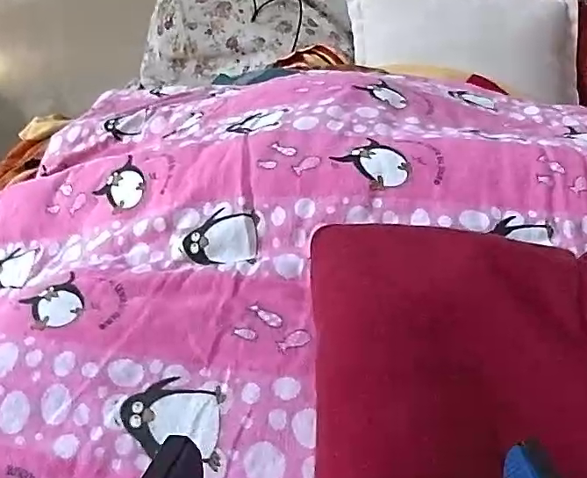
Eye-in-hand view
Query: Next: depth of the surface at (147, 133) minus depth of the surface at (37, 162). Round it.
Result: -0.13 m
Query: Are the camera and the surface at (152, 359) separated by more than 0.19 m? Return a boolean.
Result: true
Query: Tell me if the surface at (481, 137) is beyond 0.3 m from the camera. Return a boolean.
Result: true
